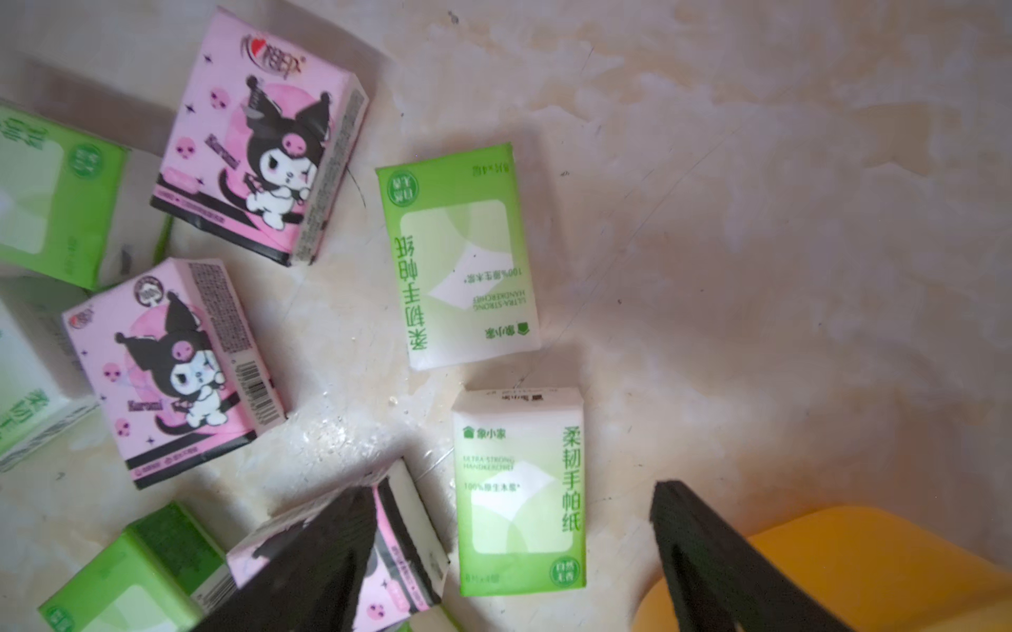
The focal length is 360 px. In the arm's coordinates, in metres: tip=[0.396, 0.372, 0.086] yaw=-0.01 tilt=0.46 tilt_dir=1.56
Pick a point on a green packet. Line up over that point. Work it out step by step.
Green packet: pixel (518, 431)
Where the gripper would land: (508, 449)
Error right in the picture ≈ 0.003 m
Error up in the picture ≈ 0.007 m
Picture right, in the arm's axes = (cos(yaw), sin(yaw)) = (cos(-0.01), sin(-0.01)) = (1.000, -0.010)
Picture up, in the arm's axes = (-sin(yaw), cos(yaw)) = (0.010, 1.000)
Move = error right · picture right + error up · picture up = 0.003 · (1.000, -0.010) + 0.007 · (0.010, 1.000) = (0.003, 0.007) m
Goal = tip + move = (0.396, 0.372) + (0.003, 0.007) = (0.399, 0.379) m
Length of the move = √(0.003² + 0.007²) = 0.008 m
Lined up before moving (within 0.02 m)? 0.008 < 0.02, so yes
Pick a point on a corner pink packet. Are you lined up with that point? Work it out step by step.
Corner pink packet: pixel (269, 119)
Where the gripper would land: (508, 449)
Error right in the picture ≈ -0.089 m
Error up in the picture ≈ 0.116 m
Picture right, in the arm's axes = (cos(yaw), sin(yaw)) = (cos(-0.01), sin(-0.01)) = (1.000, -0.010)
Picture up, in the arm's axes = (-sin(yaw), cos(yaw)) = (0.010, 1.000)
Move = error right · picture right + error up · picture up = -0.089 · (1.000, -0.010) + 0.116 · (0.010, 1.000) = (-0.088, 0.117) m
Goal = tip + move = (0.396, 0.372) + (-0.088, 0.117) = (0.308, 0.489) m
Length of the move = √((-0.088)² + 0.117²) = 0.146 m
Lined up (within 0.02 m)? 0.146 ≥ 0.02, so no
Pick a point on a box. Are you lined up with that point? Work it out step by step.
Box: pixel (451, 205)
Where the gripper would land: (508, 449)
Error right in the picture ≈ -0.022 m
Error up in the picture ≈ 0.087 m
Picture right, in the arm's axes = (cos(yaw), sin(yaw)) = (cos(-0.01), sin(-0.01)) = (1.000, -0.010)
Picture up, in the arm's axes = (-sin(yaw), cos(yaw)) = (0.010, 1.000)
Move = error right · picture right + error up · picture up = -0.022 · (1.000, -0.010) + 0.087 · (0.010, 1.000) = (-0.021, 0.087) m
Goal = tip + move = (0.396, 0.372) + (-0.021, 0.087) = (0.375, 0.459) m
Length of the move = √((-0.021)² + 0.087²) = 0.089 m
Lined up (within 0.02 m)? 0.089 ≥ 0.02, so no
